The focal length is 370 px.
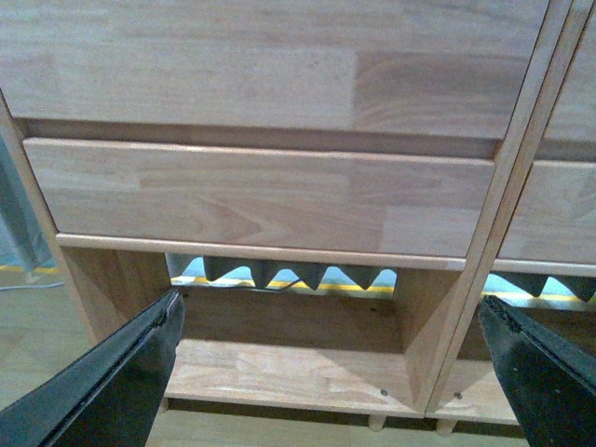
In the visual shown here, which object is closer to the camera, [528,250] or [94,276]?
[528,250]

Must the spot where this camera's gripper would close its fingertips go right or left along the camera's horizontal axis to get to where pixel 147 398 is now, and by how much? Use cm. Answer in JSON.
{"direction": "left", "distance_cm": 4.3}

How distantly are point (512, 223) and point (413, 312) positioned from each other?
0.989ft

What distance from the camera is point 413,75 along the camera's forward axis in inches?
14.10

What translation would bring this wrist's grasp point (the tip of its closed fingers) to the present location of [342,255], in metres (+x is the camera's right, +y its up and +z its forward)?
(0.049, -0.013, 0.380)

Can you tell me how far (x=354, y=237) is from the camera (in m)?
0.468

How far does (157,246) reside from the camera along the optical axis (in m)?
0.496

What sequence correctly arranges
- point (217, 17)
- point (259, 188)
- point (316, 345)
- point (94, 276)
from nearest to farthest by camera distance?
1. point (217, 17)
2. point (259, 188)
3. point (94, 276)
4. point (316, 345)

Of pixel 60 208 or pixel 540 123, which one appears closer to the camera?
pixel 540 123

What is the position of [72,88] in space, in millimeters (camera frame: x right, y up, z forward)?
(-240, 149, 392)

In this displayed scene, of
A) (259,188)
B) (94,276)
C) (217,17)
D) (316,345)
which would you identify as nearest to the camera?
(217,17)

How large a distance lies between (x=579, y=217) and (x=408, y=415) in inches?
17.57

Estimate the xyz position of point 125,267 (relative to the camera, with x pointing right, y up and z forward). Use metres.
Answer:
(-0.322, -0.073, 0.692)

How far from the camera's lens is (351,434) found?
735 millimetres

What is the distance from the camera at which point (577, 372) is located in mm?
71

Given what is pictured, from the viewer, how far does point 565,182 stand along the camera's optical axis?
413 mm

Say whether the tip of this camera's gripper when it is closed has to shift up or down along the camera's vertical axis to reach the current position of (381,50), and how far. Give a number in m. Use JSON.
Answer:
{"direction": "up", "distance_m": 0.189}

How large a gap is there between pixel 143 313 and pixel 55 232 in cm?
50.7

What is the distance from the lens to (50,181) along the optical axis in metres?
0.457

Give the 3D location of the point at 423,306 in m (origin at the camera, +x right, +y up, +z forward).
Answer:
(0.217, -0.135, 0.642)

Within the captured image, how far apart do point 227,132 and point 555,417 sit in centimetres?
38.7

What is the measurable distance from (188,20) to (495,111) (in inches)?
12.35

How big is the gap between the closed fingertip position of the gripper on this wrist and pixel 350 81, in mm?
315

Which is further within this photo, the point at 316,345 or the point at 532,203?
the point at 316,345

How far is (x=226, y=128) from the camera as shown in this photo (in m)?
0.407

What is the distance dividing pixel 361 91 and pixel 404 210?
15.0 cm

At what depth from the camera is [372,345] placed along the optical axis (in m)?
0.788
